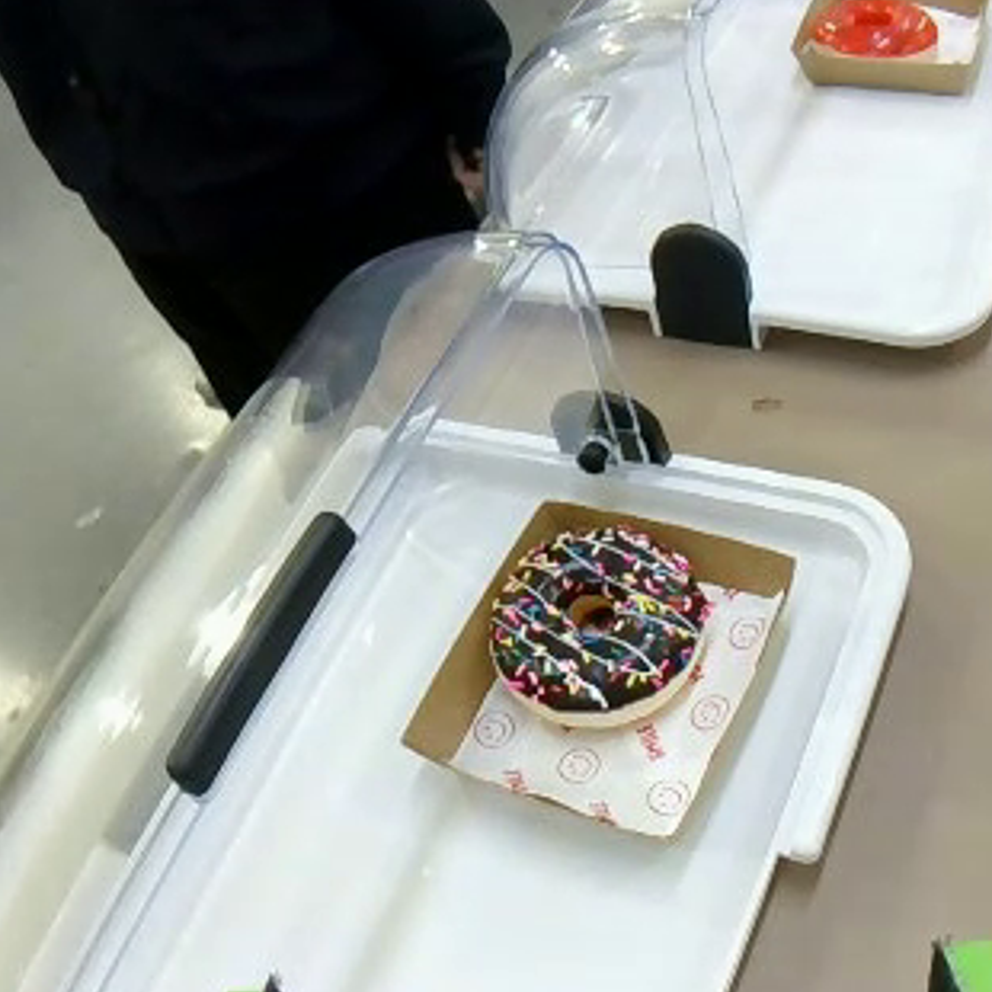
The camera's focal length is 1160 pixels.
Question: Could a parallel gripper set to 160 millimeters close around the donut seen at (603, 606)?
Answer: Yes

Question: Where along the depth axis is the donut seen at (603, 606), counting from the camera?
Answer: Close to 499 millimeters.

